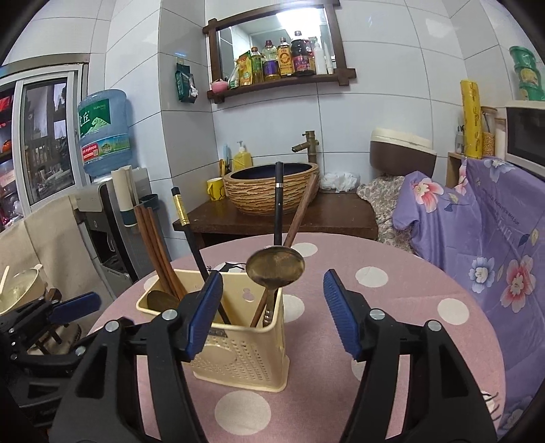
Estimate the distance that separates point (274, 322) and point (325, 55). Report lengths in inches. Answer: Close to 41 inches.
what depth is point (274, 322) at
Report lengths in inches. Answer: 6 inches.
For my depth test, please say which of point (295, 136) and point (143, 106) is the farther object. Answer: That's point (295, 136).
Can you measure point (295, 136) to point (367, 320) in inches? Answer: It comes to 41 inches.
